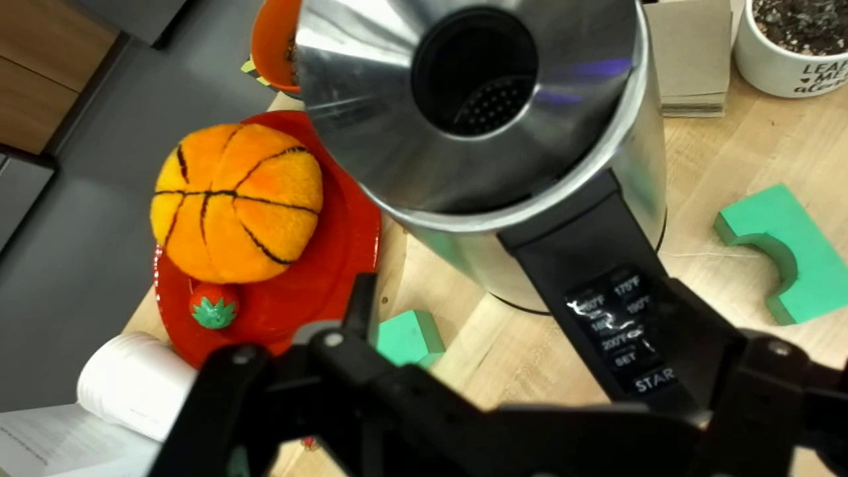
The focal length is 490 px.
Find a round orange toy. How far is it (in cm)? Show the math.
Pixel: (236, 203)
Edges: (151, 203), (322, 203)
Apparent span = 322 - 151 = 171 px
Actual span ≈ 13.6 cm
Depth = focal length * actual span / apparent span = 490 * 13.6 / 171 = 39.0 cm
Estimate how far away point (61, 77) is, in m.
2.07
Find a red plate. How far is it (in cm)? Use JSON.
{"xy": [342, 241], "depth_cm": 42.7}
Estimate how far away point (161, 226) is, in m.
0.39
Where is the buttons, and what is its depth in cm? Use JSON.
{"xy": [613, 327], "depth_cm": 15.5}
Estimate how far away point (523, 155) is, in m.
0.15
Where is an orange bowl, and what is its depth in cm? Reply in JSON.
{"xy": [270, 39], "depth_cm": 45.0}
